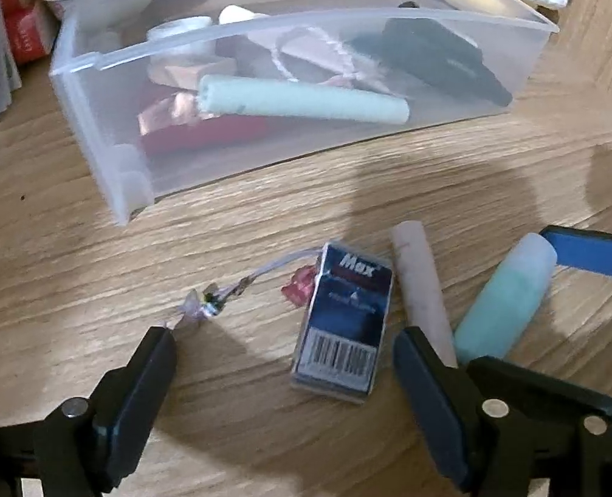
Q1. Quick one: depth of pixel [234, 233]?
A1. 15.1 centimetres.

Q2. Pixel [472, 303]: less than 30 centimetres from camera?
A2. Yep.

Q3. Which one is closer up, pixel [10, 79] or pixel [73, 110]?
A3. Pixel [73, 110].

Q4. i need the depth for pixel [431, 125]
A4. 19.8 centimetres.

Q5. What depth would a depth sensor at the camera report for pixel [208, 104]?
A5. 12.4 centimetres.

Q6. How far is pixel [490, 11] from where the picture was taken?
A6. 19.9 centimetres.

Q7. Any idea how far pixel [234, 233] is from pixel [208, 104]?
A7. 5.3 centimetres.

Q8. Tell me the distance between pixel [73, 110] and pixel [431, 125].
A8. 18.0 centimetres.

